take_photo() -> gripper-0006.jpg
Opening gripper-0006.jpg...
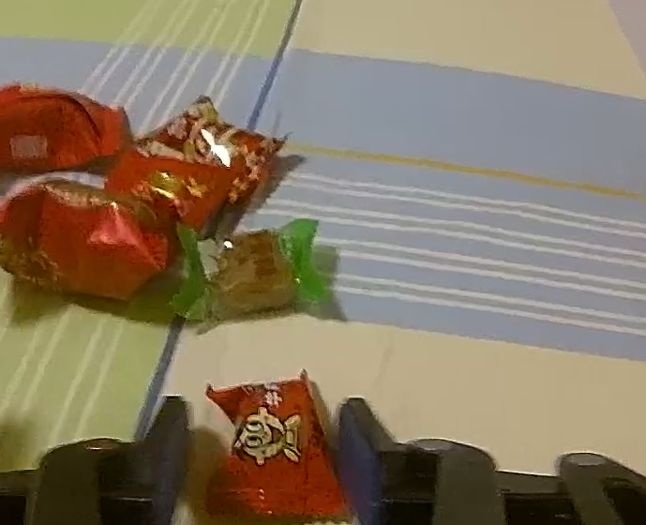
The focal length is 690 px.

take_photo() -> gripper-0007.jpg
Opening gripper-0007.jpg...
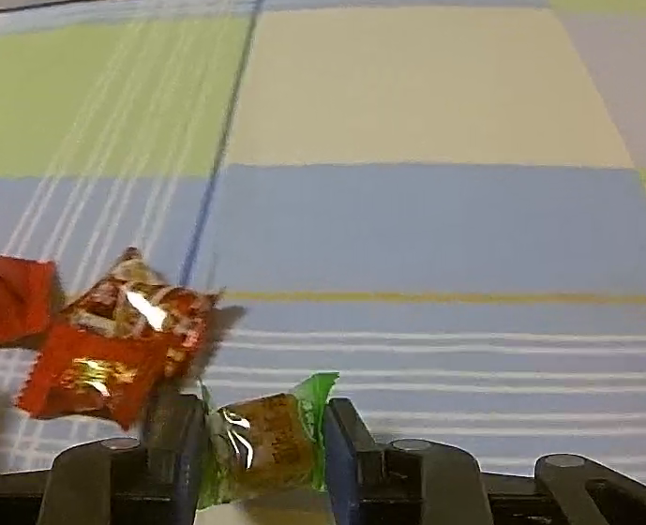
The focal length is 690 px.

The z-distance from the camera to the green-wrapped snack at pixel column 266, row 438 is 5.4 inches.
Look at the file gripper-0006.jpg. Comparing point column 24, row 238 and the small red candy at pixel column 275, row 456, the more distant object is point column 24, row 238.
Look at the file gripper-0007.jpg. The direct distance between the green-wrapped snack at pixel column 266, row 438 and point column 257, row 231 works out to 5.2 inches.
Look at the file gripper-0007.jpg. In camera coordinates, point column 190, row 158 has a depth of 11.7 inches.
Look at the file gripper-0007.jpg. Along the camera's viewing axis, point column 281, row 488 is 5.4 inches out.
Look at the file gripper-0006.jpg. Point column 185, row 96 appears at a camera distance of 11.2 inches.
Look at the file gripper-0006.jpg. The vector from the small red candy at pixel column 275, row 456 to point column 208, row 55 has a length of 8.2 inches.
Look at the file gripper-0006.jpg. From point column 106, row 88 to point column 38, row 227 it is 4.6 inches.
